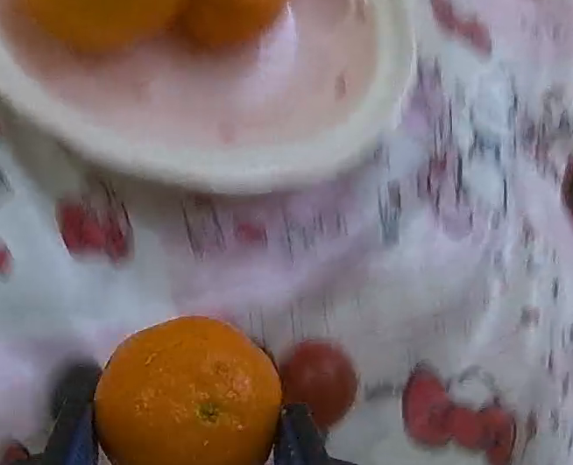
1. Based on this photo, what's the distance between pixel [369, 455] and the mandarin located at [187, 407]?
Options: 2.5 in | 4.4 in
4.4 in
2. Tell me how far into the scene pixel [564, 52] sits, measured from the camera.
Options: 12.6 in | 6.4 in
12.6 in
3. Estimate how far from the lens the mandarin located at [187, 407] is.
Options: 1.0 in | 4.1 in | 2.1 in | 8.3 in
4.1 in
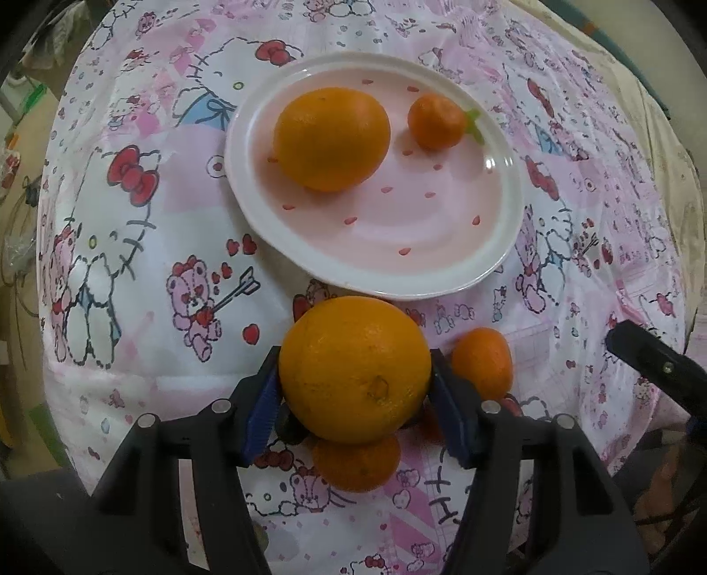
4. Based on this photo, what's the distance between the pink plate located at [496, 258] and the small tangerine located at [435, 122]?
Options: 3.9 in | 2.7 in
3.9 in
5. Tell me how far into the scene the pink plate located at [496, 258] sits, measured from the camera.
Options: 5.7 in | 11.3 in | 22.2 in
5.7 in
6. Estimate how far from the lens the small tangerine located at [435, 122] is.
Options: 12.2 in | 6.1 in
6.1 in
